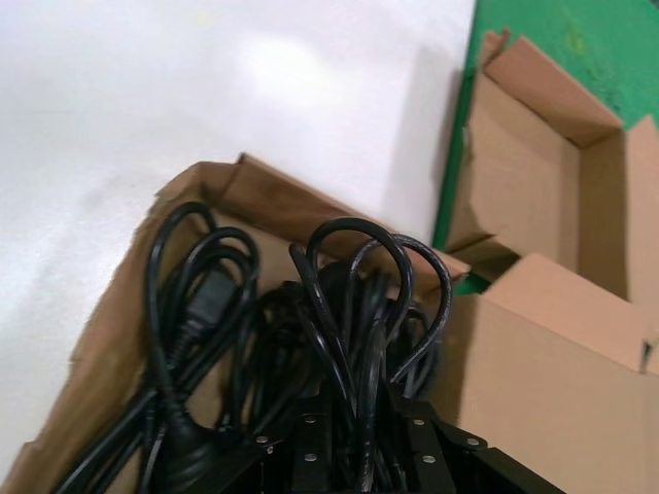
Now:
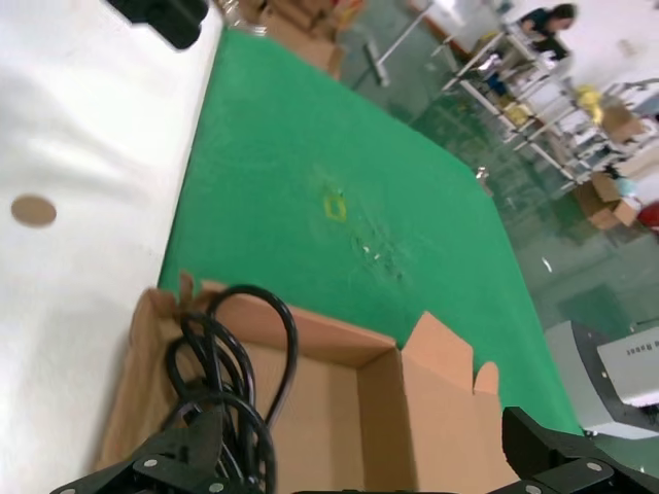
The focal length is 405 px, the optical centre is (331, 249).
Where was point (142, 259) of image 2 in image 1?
[459, 33]
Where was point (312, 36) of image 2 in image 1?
out of view
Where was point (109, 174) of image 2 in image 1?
out of view
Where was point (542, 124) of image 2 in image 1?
out of view
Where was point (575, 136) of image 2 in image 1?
out of view
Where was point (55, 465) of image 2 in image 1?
[430, 116]
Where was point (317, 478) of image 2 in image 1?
[551, 192]
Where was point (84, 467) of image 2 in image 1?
[441, 123]
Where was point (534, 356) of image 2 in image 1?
out of view
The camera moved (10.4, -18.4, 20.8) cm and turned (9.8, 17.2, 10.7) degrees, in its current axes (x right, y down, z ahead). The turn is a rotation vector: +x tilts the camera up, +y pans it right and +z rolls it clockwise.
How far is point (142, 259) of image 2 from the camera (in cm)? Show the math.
Same point in image 1: (459, 33)
Lens distortion: small
Corrected for the turn = (459, 33) rotated by (-9.8, -17.2, -10.7) degrees = (298, 114)
Disparity in x = 298 − 142 = 156 px
Pixels from centre = 298 − 331 = -33 px
Depth = (focal length × move right − pixels from centre × move ahead) / disparity = (405 × 10.4 − (-33) × 20.8) / 156 = (4212 − (-686.4)) / 156 = 4898.4 / 156 = 31.4 cm
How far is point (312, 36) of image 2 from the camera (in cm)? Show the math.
Same point in image 1: out of view, so can't triangulate
Estimated depth ≈ 156.4 cm
